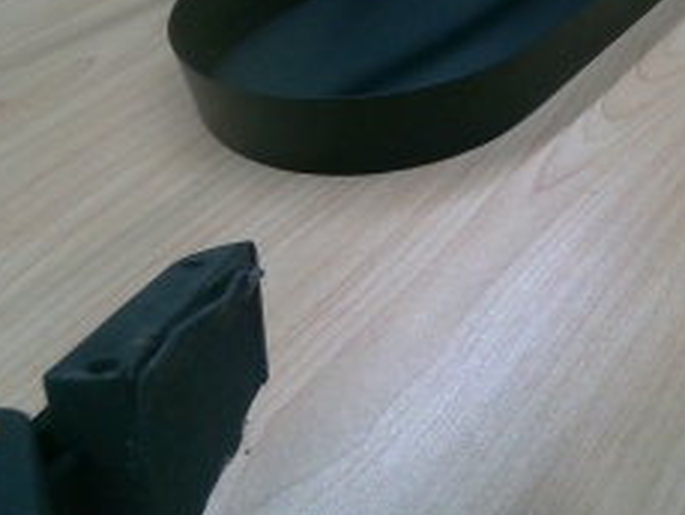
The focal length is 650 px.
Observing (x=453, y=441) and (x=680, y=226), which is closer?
(x=453, y=441)

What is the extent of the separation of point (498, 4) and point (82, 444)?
0.28 meters

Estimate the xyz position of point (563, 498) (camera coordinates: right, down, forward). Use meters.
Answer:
(0.048, 0.052, 0.135)

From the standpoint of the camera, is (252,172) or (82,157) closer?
(252,172)

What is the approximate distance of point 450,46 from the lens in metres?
0.27

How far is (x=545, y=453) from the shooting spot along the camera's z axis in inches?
5.61

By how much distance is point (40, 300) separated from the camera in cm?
21.0

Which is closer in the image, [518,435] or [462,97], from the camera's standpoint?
[518,435]

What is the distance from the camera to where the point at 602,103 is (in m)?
0.23

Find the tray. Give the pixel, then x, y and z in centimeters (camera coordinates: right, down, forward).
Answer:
(444,25), at (4.6, -10.4, 28.5)

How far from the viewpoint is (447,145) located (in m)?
0.22

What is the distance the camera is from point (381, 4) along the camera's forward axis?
30.6 centimetres

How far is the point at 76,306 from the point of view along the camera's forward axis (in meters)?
0.20

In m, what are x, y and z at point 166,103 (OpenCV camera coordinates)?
(-0.070, -0.063, 0.279)

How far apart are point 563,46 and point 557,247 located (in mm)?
86

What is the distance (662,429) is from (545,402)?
2.7 centimetres

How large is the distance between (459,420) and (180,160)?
0.486 ft

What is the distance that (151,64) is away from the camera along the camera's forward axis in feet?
1.00
